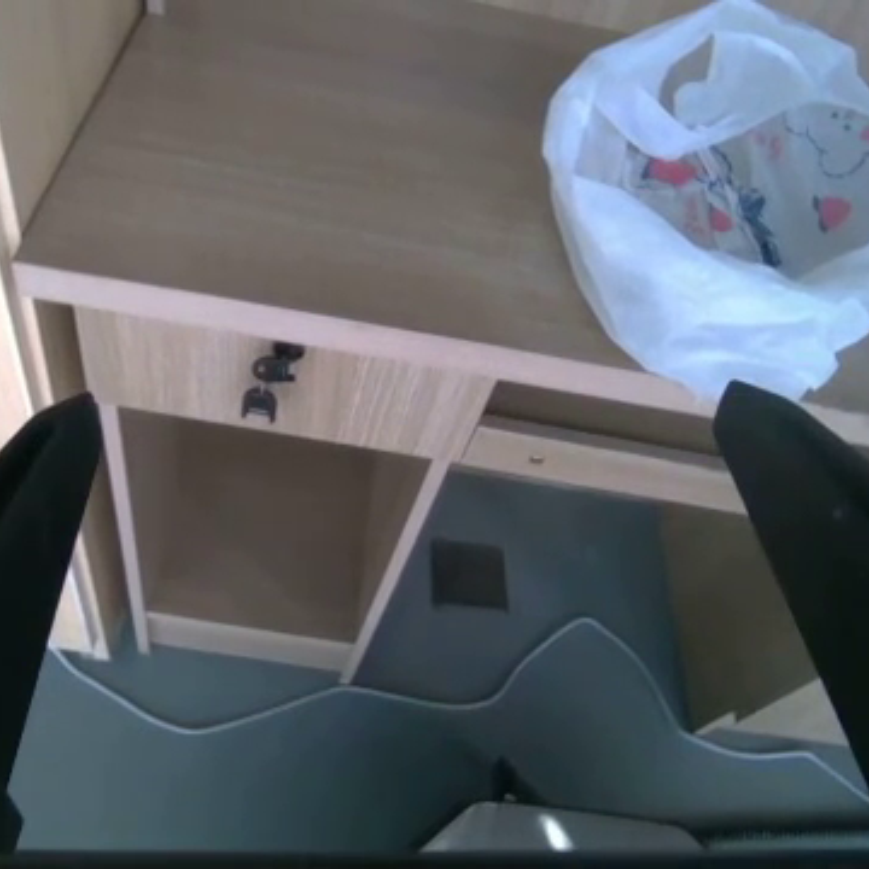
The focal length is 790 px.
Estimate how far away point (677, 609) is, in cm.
118.4
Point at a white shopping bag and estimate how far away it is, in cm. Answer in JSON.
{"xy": [747, 184], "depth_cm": 64.1}
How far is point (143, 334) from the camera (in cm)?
53.9
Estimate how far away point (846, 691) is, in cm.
9.7
